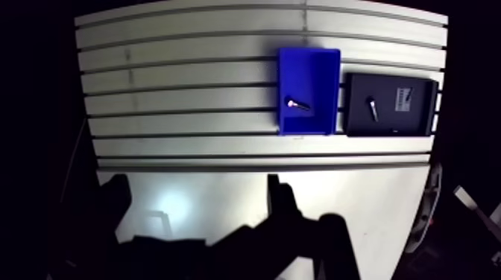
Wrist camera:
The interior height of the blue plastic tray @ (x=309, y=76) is 7.4 cm.
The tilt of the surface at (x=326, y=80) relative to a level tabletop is 80 deg.
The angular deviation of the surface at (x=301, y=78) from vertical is 88 deg.
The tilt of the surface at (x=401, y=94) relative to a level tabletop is 2 deg.
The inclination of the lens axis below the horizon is 70 deg.
